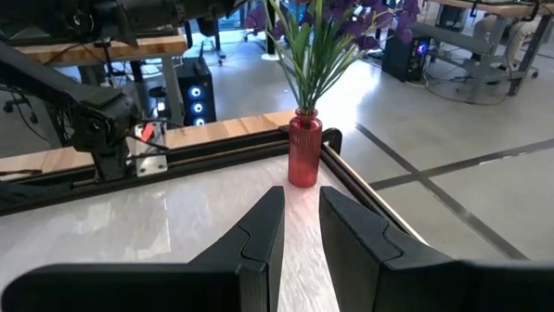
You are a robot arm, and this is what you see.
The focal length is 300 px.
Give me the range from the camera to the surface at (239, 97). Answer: 2.945 meters
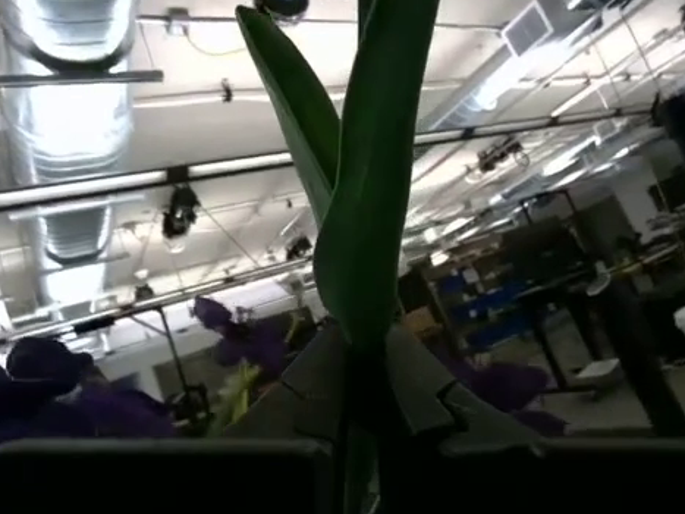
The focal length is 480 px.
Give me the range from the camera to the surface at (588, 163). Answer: 5.125 meters
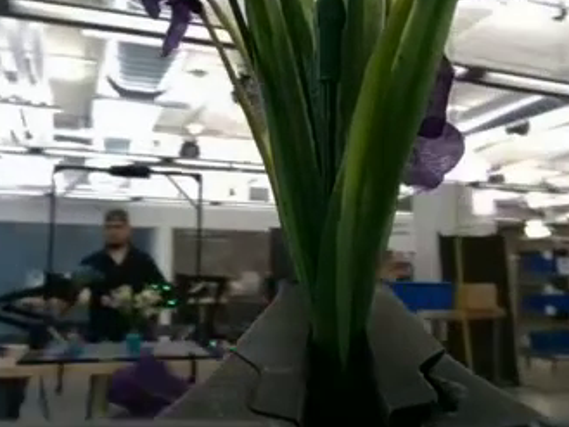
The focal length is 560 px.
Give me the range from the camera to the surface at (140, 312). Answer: 3.159 meters
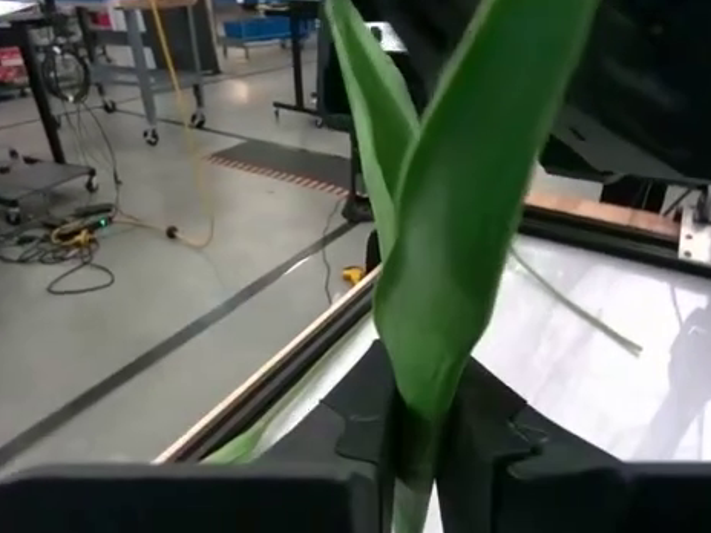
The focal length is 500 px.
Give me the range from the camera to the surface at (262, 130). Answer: 4.092 meters
